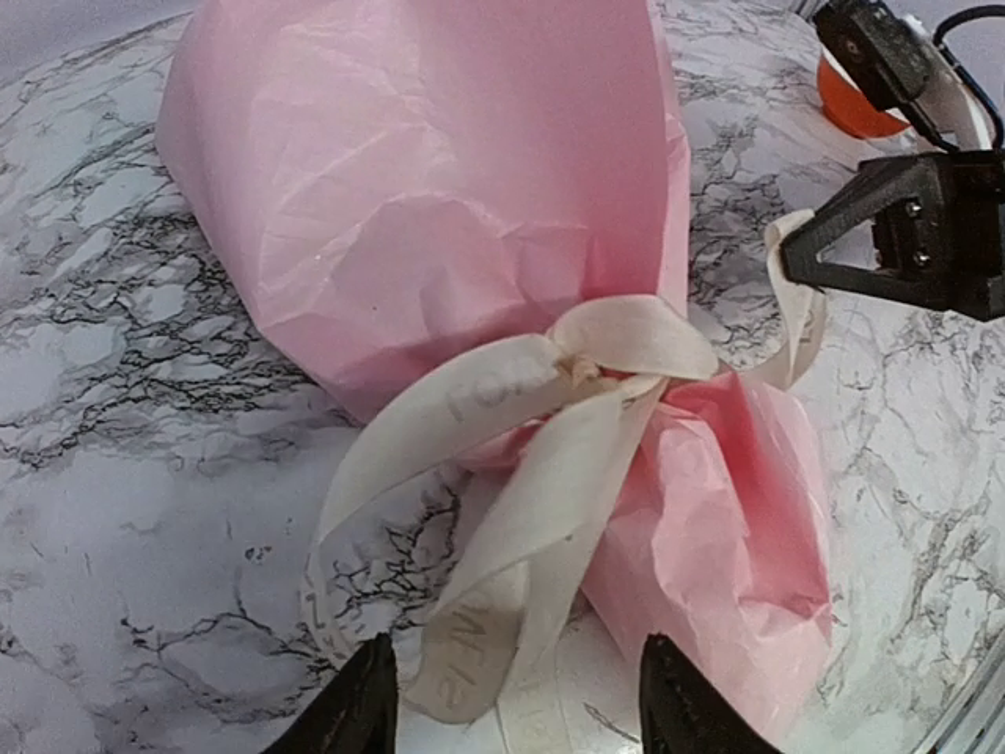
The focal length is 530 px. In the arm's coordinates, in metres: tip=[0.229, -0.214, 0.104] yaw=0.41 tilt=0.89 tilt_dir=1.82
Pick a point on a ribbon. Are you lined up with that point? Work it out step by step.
Ribbon: pixel (518, 395)
Spot straight below the gripper: (475, 648)
Offset right in the image ≈ 0.008 m
Offset up in the image ≈ 0.074 m
Image right, in the arm's axes = (cos(yaw), sin(yaw)) = (cos(0.41), sin(0.41)) = (0.917, 0.399)
Image up, in the arm's axes = (-sin(yaw), cos(yaw)) = (-0.399, 0.917)
Move = offset right × image right + offset up × image up = 0.008 × (0.917, 0.399) + 0.074 × (-0.399, 0.917) = (-0.022, 0.071) m
Target = tip + move = (0.229, -0.214) + (-0.022, 0.071) = (0.207, -0.143) m
Distance to move = √((-0.022)² + 0.071²) = 0.074 m
Lined up (within 0.02 m)? 0.074 ≥ 0.02, so no
